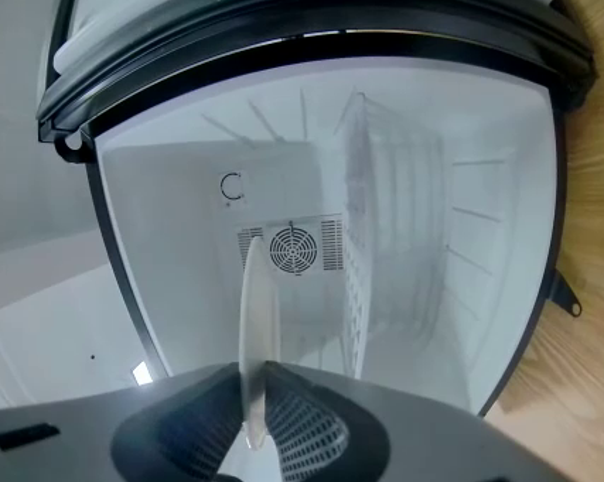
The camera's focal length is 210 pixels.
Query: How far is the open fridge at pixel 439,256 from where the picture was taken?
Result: 35.4 centimetres
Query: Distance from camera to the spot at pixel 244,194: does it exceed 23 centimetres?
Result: yes
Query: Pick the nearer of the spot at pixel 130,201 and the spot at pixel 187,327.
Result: the spot at pixel 130,201
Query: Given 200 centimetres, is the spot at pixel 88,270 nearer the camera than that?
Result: yes
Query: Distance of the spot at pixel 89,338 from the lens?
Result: 156.8 centimetres
